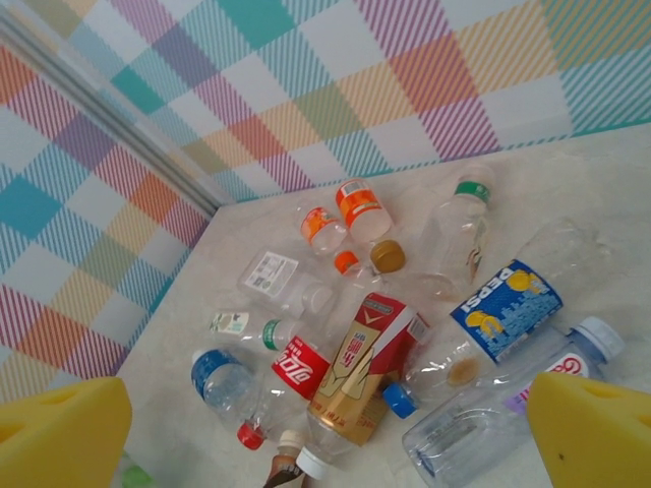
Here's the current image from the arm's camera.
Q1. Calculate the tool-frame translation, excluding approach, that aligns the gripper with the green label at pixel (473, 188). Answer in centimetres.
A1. right 16.9 centimetres; down 6.8 centimetres

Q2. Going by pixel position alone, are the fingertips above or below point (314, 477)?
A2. above

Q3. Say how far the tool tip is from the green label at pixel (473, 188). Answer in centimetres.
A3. 40.7 centimetres

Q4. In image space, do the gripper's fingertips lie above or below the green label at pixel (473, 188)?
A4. below

